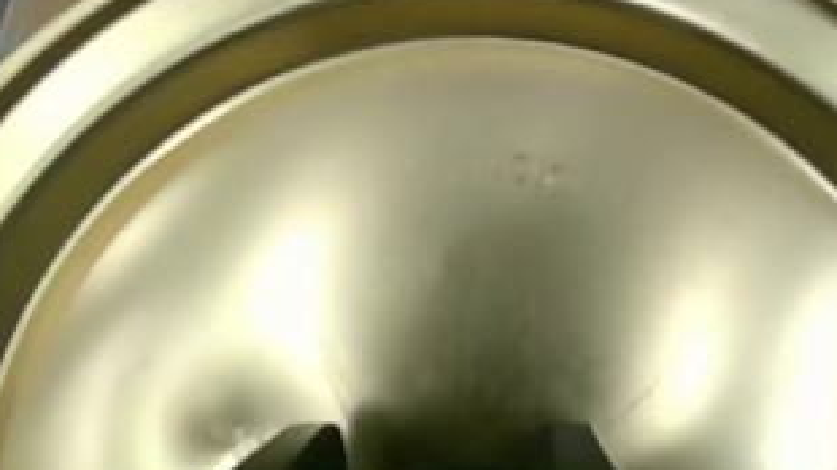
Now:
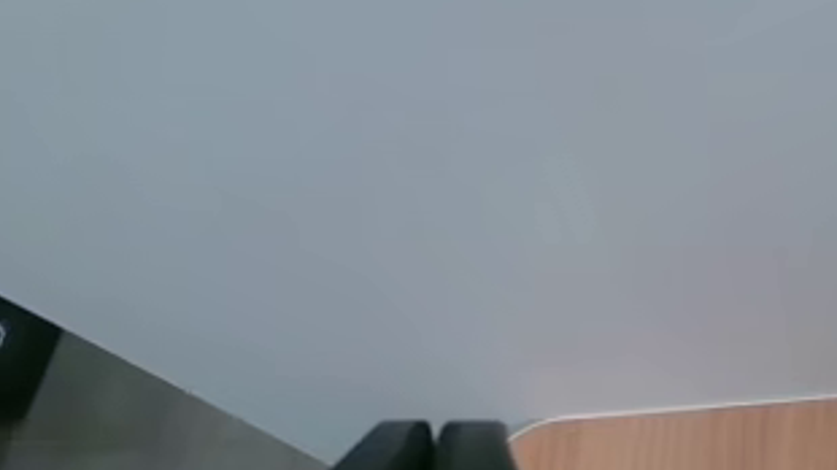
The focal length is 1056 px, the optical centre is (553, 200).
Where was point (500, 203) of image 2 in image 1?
out of view
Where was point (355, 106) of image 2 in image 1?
out of view
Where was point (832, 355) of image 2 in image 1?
out of view
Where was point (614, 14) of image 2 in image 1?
out of view
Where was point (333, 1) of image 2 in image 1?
out of view
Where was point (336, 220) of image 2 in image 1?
out of view
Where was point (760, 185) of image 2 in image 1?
out of view
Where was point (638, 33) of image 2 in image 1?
out of view
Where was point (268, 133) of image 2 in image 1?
out of view
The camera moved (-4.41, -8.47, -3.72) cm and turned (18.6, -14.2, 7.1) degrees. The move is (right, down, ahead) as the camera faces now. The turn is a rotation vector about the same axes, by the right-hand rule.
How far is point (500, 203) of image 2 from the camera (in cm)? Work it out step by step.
Same point in image 1: out of view, so can't triangulate
Estimated depth ≈ 33.5 cm
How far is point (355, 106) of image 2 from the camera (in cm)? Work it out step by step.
Same point in image 1: out of view, so can't triangulate
Estimated depth ≈ 29.5 cm
